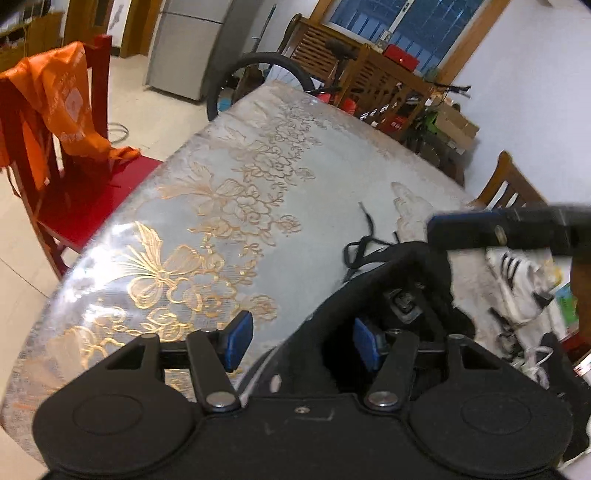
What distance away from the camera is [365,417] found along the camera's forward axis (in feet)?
0.179

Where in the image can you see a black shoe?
(373, 295)

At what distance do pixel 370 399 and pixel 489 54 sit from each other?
2660mm

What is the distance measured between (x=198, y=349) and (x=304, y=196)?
29.9 centimetres

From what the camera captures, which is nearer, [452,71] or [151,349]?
[151,349]

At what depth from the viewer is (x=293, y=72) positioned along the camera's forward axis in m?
1.329

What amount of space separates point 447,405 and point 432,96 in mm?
2244

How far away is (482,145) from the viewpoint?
155.5cm

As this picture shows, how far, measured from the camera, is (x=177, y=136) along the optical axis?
1.474m

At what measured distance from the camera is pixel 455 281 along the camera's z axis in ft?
1.318

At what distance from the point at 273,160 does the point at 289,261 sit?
0.577 feet

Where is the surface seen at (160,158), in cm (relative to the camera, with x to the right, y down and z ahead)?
(-78.0, -52.1, 130.7)

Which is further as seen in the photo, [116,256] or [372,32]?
[372,32]

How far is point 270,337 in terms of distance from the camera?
0.735 ft

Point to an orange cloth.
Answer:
(63, 122)

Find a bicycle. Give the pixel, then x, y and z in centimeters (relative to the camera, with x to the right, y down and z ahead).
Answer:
[269,58], at (-19.2, -112.4, 129.3)

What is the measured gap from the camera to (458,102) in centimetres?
188.5

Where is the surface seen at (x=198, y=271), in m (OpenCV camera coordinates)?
(-0.092, 0.016, 0.231)

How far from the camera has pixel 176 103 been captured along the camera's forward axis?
1.690 metres

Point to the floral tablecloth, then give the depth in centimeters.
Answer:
[240,192], 31.2 centimeters

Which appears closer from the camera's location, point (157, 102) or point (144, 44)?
point (157, 102)
